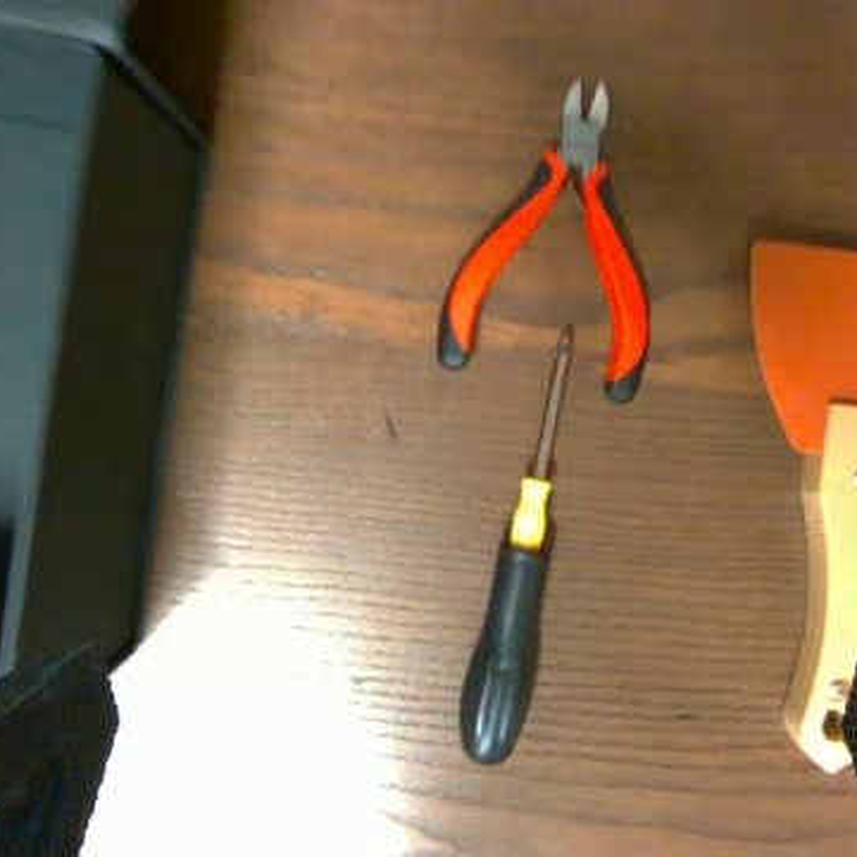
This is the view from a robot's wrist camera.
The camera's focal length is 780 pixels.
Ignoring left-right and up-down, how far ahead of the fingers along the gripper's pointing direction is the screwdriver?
roughly 132 mm
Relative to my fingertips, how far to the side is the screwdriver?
right: 10 mm
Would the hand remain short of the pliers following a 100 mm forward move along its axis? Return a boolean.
true
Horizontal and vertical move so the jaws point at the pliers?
right: 32 mm, up: 43 mm
